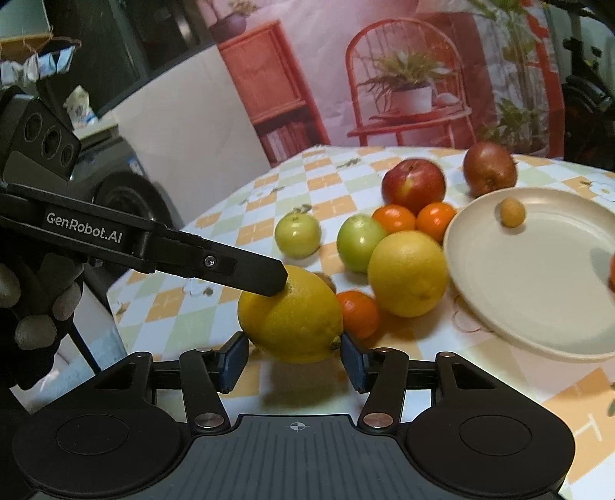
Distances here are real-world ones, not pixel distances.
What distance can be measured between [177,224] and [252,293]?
4.549 ft

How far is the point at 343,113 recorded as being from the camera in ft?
2.595

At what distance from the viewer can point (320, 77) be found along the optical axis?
2.376 ft

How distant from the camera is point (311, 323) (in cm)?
14.4

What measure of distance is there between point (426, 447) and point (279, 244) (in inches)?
10.02

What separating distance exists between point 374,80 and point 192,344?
868mm

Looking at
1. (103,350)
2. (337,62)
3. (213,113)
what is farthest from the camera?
(213,113)

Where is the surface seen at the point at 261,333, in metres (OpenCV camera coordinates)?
(-0.017, 0.033, 0.144)

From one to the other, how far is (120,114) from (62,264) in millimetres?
1377

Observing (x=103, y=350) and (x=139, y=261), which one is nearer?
(x=139, y=261)

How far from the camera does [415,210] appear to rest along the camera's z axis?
0.820 ft

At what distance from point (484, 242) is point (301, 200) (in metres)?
0.272

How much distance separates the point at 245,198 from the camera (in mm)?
522

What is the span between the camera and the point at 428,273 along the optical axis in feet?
0.516

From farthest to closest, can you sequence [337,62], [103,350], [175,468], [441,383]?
[337,62]
[103,350]
[441,383]
[175,468]

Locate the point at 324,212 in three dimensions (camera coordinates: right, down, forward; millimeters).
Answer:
(38, -72, 360)

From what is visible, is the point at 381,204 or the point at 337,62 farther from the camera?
the point at 337,62

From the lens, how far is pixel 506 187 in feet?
0.742

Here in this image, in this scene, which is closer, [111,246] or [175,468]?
[175,468]

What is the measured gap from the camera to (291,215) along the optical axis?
0.287m

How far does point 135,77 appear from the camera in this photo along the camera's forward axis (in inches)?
40.22

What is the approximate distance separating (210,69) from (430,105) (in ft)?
2.833

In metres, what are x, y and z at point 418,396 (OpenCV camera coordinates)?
(0.068, 0.070, 0.137)
